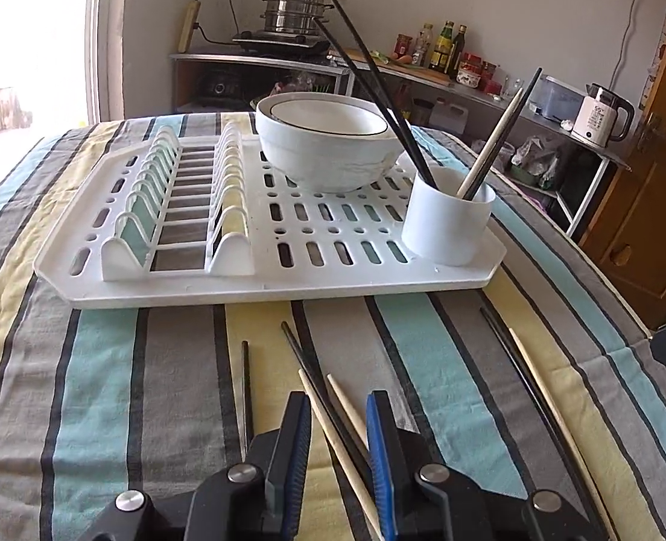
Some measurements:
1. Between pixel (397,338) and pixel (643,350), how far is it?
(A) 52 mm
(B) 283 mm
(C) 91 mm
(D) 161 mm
(B)
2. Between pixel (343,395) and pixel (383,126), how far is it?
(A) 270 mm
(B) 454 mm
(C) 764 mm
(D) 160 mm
(A)
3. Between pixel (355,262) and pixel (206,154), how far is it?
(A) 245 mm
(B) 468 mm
(A)
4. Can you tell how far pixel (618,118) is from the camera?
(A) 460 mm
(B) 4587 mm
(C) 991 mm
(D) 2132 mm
(C)
